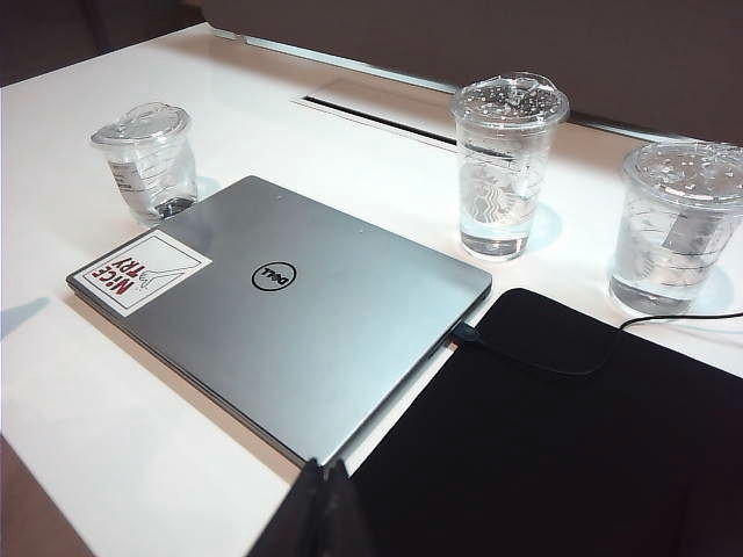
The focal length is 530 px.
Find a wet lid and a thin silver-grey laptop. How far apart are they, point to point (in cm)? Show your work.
Wet lid: pixel (519, 99), depth ≈ 43.5 cm
Thin silver-grey laptop: pixel (293, 308), depth ≈ 44.0 cm
Gap across the image ≈ 25.4 cm
Depth gap = 44.0 - 43.5 = 0.5 cm
Total distance = √(gap across the image² + depth gap²) = √(25.4² + 0.5²) = 25.4 cm
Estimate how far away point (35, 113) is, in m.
0.849
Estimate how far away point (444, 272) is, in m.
0.467
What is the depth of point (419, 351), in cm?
39.9
